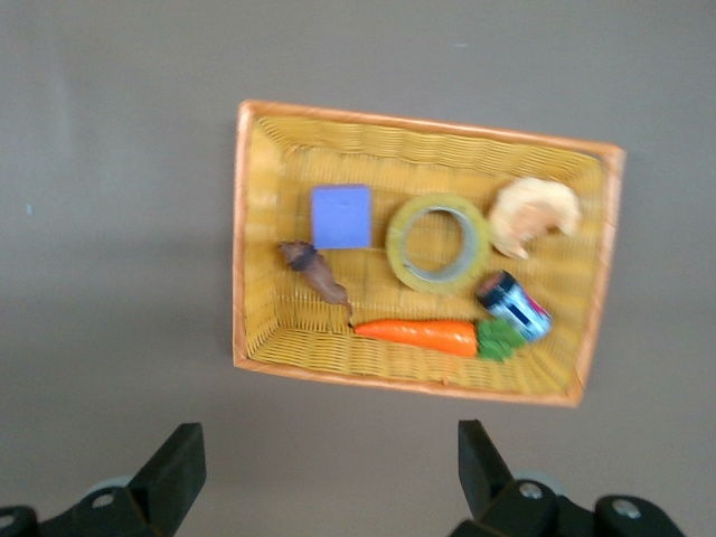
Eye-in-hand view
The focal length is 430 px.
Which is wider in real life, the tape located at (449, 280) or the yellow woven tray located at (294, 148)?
yellow woven tray
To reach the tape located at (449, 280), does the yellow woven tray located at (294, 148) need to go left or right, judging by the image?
right
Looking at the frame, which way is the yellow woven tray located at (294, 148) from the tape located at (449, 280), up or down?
up
